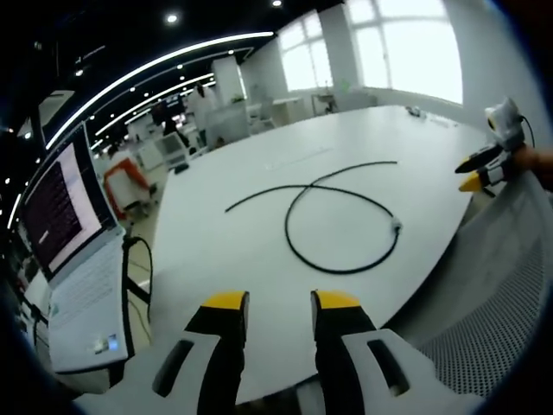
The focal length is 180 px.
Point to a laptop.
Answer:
[73,252]

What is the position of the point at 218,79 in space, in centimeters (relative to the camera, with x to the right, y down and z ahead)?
(-172.2, -363.0, 398.7)

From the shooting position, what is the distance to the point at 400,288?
232 millimetres

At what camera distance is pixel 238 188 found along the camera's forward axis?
600 millimetres

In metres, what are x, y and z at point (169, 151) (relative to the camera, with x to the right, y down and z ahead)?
(-1.671, -0.875, 2.327)

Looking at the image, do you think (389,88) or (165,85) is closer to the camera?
(389,88)

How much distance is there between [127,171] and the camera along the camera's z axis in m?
1.85

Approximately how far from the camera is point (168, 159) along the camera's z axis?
2414 mm

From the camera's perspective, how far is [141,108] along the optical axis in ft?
13.97

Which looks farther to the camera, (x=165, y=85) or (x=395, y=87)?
(x=165, y=85)

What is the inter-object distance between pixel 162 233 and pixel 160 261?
128 millimetres

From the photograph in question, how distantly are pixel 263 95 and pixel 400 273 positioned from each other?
5704mm

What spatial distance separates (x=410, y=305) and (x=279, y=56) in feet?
16.17

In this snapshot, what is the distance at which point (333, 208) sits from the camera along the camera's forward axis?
1.385 feet

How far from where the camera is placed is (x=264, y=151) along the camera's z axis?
2.753 feet

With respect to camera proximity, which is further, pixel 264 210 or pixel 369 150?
pixel 369 150

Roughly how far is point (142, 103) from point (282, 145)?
6.65 m

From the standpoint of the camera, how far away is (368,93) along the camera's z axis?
6.918 feet
